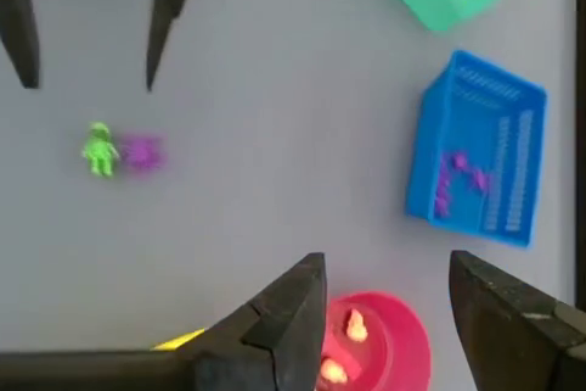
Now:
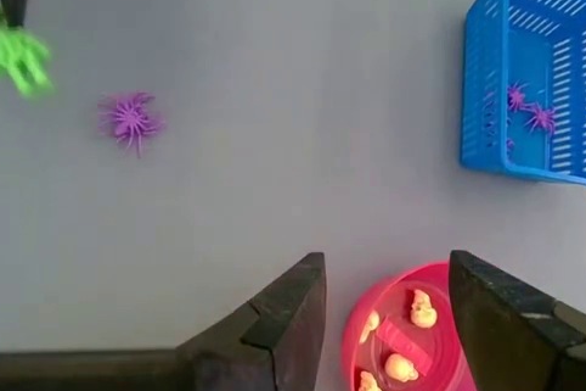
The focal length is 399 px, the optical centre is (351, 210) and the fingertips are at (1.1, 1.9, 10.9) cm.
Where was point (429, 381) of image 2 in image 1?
[357, 384]
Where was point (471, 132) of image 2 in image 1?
[417, 185]
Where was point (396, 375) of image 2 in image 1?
[329, 377]
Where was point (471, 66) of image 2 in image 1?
[423, 131]
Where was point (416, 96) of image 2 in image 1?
[376, 152]
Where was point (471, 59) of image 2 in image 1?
[424, 125]
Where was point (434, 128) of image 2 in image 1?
[388, 180]
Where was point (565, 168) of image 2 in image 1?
[492, 226]
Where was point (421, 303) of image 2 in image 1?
[355, 321]
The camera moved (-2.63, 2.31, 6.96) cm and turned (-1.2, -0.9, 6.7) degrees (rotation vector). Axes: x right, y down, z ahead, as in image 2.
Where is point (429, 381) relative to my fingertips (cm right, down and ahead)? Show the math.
Match in image 1: (357, 384)
Lens distortion: small
Corrected for the turn = (357, 384) rotated by (1.2, 0.9, -6.7) degrees = (383, 372)
Shift in x = 383 - 429 = -46 px
Pixels from centre = 383 - 351 = 32 px
Depth = (focal length * move right - pixels from centre * move ahead) / shift = (399 * (-2.63) - 32 * 6.96) / (-46) = (-1049.37 - 222.72) / (-46) = -1272.09 / (-46) = 27.7 cm
Right of the camera = (x - centre x) * depth / focal length = (429 - 351) * 27.7 / 399 = 5.4 cm
Down from the camera = (y - centre y) * depth / focal length = (381 - 210) * 27.7 / 399 = 11.9 cm
Offset = (right, down, depth) - fingertips = (5.4, 11.9, 27.7) - (1.1, 1.9, 10.9) = (4.3, 10.0, 16.8) cm
Between the fingers? no
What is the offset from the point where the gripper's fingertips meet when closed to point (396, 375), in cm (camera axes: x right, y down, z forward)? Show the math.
Match in image 1: (329, 377)
Lens distortion: small
Corrected for the turn = (329, 377) rotated by (1.2, 0.9, -6.7) degrees = (354, 368)
Shift in x = 354 - 396 = -42 px
Pixels from centre = 354 - 351 = 3 px
Depth = (focal length * move right - pixels from centre * move ahead) / shift = (399 * (-2.63) - 3 * 6.96) / (-42) = (-1049.37 - 20.88) / (-42) = -1070.25 / (-42) = 25.5 cm
Right of the camera = (x - centre x) * depth / focal length = (396 - 351) * 25.5 / 399 = 2.9 cm
Down from the camera = (y - centre y) * depth / focal length = (375 - 210) * 25.5 / 399 = 10.5 cm
Offset = (right, down, depth) - fingertips = (2.9, 10.5, 25.5) - (1.1, 1.9, 10.9) = (1.8, 8.6, 14.6) cm
Between the fingers? no
